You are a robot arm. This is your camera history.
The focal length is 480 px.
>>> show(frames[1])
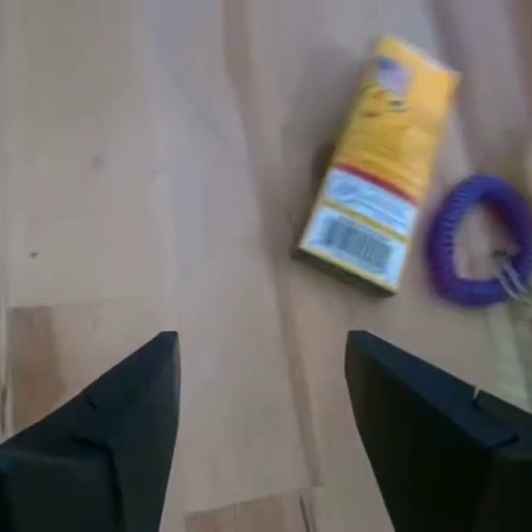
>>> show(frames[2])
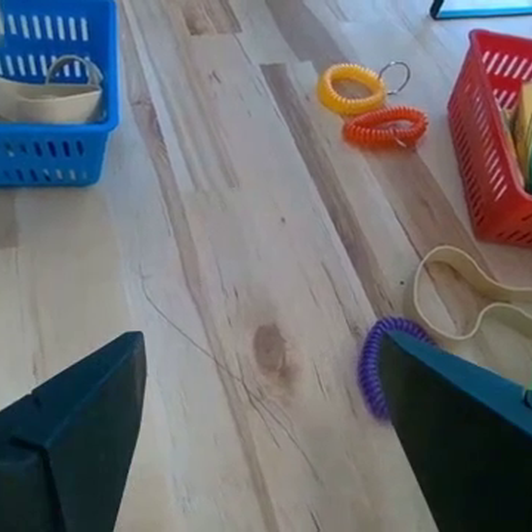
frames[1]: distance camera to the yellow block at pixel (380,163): 16.6 centimetres.
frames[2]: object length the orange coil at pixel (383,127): 6.0 centimetres.
